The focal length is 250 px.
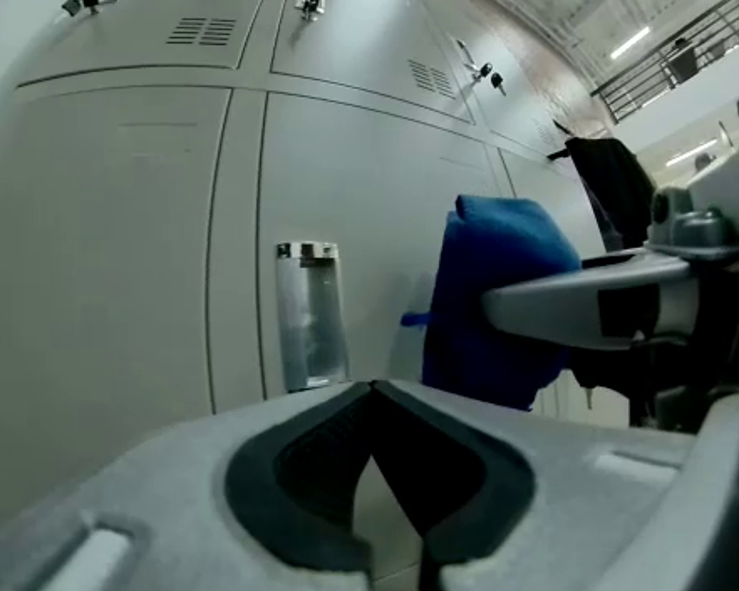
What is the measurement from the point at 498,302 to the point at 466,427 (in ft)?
0.24

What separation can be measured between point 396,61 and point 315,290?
1.048 feet

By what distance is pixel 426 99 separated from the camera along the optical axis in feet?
0.82

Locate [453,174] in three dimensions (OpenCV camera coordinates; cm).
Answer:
(8.9, -12.6, 23.9)

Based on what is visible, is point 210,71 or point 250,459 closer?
point 250,459

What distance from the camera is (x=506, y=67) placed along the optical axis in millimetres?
393

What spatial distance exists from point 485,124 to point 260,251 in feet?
1.12

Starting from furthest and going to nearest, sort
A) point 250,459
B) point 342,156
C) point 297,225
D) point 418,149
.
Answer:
1. point 418,149
2. point 342,156
3. point 297,225
4. point 250,459

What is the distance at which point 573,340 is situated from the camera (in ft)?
0.31

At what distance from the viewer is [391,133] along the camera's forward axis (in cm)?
21.8

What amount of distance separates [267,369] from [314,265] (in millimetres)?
74

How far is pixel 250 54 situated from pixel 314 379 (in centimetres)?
30.5

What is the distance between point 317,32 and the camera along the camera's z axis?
208 mm

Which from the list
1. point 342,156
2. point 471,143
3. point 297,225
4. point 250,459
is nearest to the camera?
point 250,459

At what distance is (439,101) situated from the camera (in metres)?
0.26

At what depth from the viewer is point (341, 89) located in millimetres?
205

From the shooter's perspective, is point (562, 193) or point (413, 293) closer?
point (413, 293)

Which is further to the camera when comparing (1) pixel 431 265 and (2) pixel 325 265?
(1) pixel 431 265

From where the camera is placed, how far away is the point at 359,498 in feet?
0.51

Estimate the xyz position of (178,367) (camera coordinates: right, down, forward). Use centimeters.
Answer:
(-11.3, 4.6, 13.0)

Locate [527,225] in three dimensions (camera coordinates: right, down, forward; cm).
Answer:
(8.8, -3.7, 12.3)

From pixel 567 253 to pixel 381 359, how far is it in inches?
5.34

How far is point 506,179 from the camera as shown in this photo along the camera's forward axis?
0.910 ft
